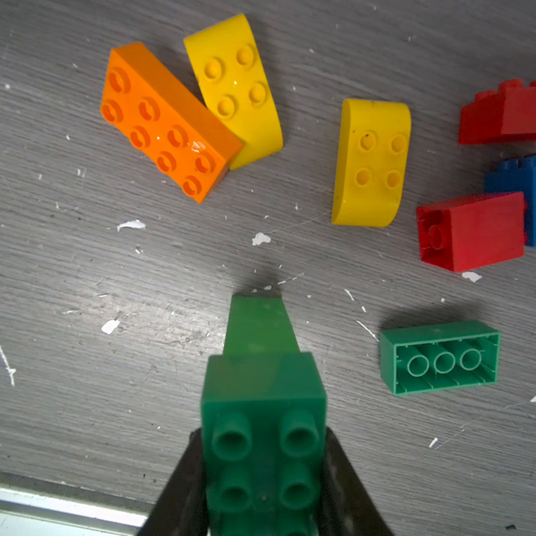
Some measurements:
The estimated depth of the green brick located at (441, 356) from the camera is 18.3 cm.
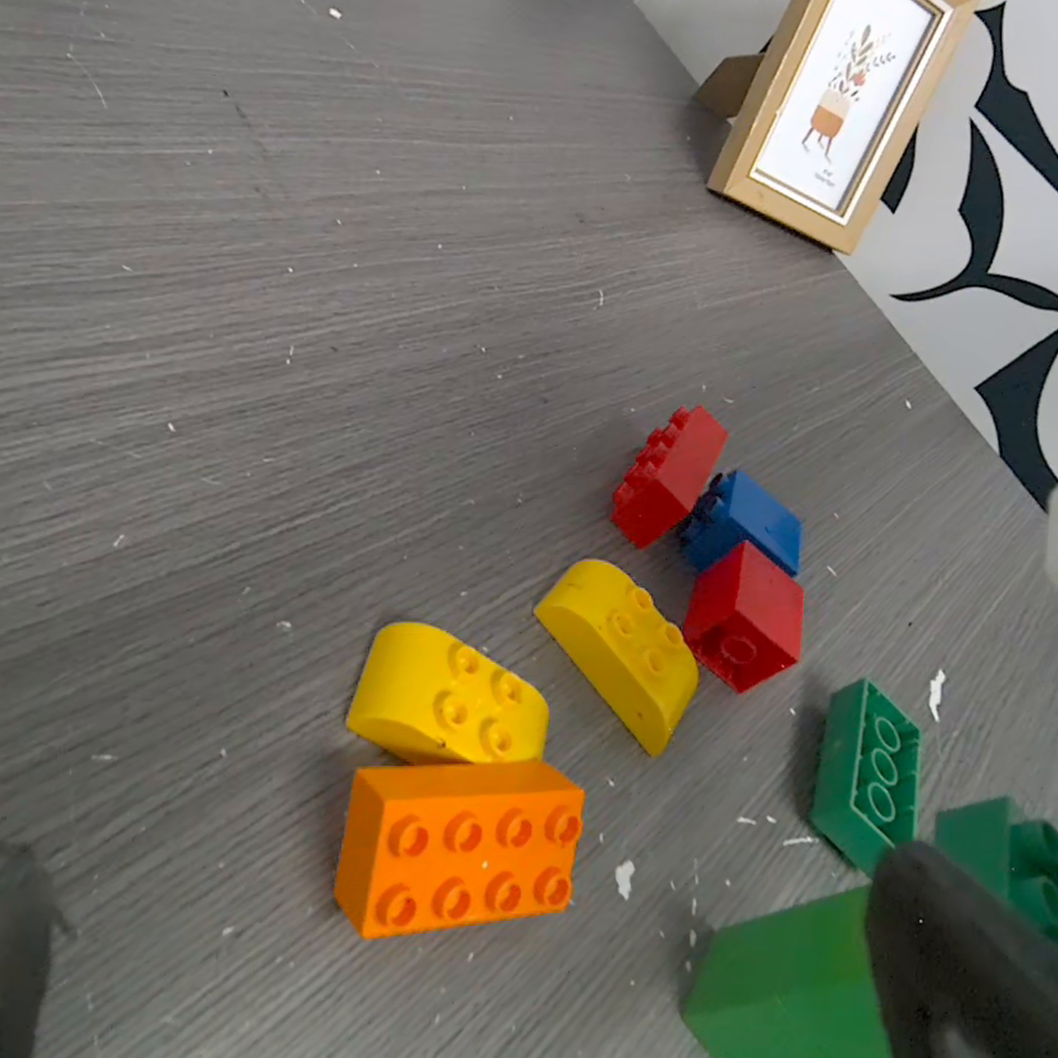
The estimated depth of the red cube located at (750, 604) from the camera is 33.1 cm.
